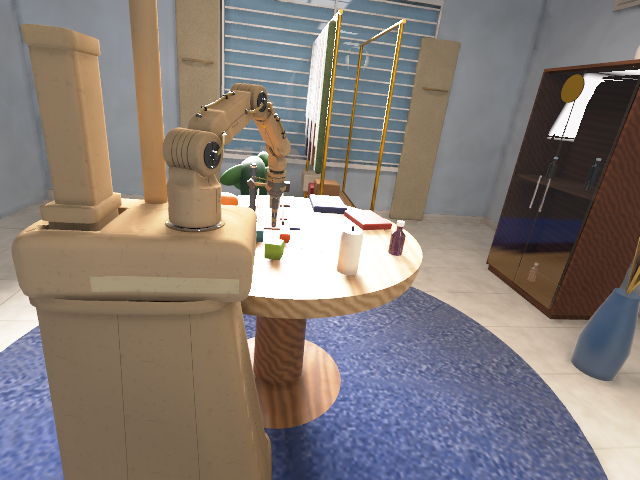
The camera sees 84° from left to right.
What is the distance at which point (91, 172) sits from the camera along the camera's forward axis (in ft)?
2.155

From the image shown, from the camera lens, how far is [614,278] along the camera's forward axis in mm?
2468

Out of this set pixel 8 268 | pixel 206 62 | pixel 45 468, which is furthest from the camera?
pixel 206 62

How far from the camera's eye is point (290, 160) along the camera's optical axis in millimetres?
4083

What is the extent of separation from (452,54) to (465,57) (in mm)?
204

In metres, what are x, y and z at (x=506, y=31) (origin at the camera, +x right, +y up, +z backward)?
(2.060, 2.302, -3.902)

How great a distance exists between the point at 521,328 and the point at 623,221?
947mm

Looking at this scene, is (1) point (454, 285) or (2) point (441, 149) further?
(2) point (441, 149)

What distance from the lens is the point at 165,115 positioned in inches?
149.23

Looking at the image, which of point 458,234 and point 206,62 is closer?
point 206,62

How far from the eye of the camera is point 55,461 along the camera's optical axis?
124.5 centimetres

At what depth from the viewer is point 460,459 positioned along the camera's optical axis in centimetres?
141.4

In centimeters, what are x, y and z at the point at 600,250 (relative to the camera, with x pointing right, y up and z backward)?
(187.6, -7.0, -236.3)

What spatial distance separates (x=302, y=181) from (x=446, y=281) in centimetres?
183.8

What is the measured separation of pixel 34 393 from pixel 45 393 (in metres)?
0.043

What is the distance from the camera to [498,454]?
145.3 cm

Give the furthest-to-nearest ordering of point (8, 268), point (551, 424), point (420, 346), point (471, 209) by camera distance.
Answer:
point (471, 209)
point (8, 268)
point (420, 346)
point (551, 424)

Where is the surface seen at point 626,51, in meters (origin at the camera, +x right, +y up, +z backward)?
(2.552, 1.569, -2.942)

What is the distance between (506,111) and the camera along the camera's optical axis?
4.234 m

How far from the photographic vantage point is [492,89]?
4.117 m

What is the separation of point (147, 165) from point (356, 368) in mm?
1455

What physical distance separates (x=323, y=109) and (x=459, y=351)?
6.233ft

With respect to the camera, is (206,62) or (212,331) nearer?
(212,331)
